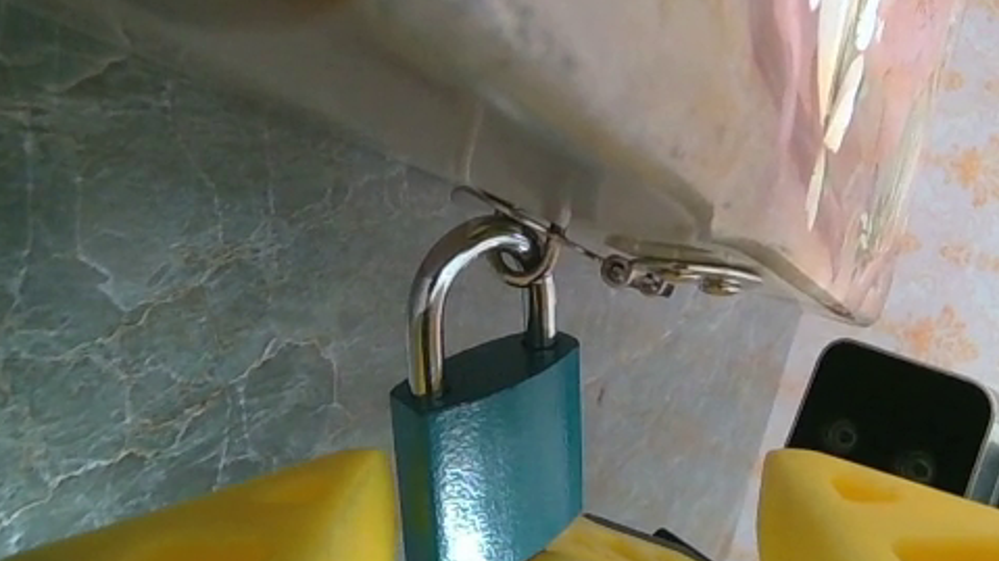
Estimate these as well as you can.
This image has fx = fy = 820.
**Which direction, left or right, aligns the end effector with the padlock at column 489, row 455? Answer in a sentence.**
For the padlock at column 489, row 455, it's left.

